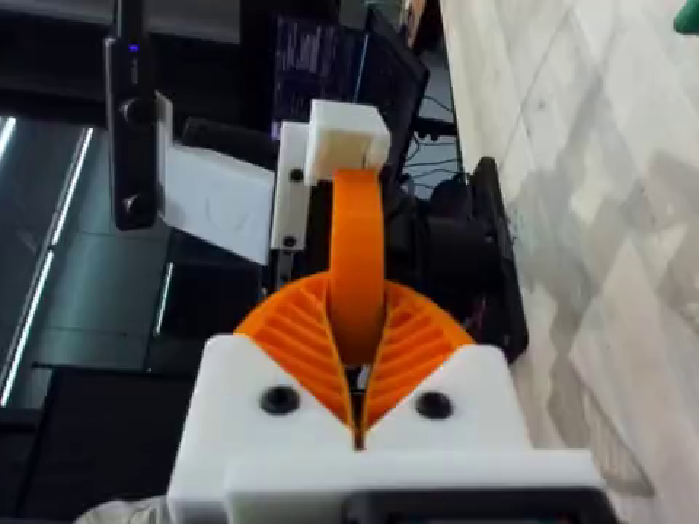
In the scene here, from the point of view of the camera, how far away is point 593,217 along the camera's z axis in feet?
1.092

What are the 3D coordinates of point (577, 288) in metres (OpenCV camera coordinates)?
(0.146, 0.017, 0.344)

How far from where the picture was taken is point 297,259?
0.310 meters

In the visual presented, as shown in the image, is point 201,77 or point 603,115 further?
point 201,77

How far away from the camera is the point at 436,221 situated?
1.477 feet

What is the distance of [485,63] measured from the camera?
22.01 inches

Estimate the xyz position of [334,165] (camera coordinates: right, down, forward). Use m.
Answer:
(-0.007, -0.045, 0.247)

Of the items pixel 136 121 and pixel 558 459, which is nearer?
pixel 558 459

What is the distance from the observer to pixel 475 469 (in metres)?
0.112

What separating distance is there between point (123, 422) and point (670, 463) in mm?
1812

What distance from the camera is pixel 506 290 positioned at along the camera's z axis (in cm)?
42.7

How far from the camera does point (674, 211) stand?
264 mm

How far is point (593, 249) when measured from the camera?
33.0cm

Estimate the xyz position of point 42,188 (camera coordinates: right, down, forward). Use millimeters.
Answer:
(-1742, -419, 3004)

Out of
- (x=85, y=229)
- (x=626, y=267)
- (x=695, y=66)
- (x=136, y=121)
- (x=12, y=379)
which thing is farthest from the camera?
(x=85, y=229)

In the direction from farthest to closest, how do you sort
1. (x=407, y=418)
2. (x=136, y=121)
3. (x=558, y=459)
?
(x=136, y=121) > (x=407, y=418) > (x=558, y=459)

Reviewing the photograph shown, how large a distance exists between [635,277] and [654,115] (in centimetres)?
8.7

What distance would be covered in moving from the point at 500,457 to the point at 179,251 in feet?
10.710

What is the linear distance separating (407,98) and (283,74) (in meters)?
0.307

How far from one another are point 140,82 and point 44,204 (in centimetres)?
309.2

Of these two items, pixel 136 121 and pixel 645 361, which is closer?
pixel 645 361

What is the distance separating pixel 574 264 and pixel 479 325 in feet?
0.432

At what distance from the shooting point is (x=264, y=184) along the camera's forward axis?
31.7 centimetres
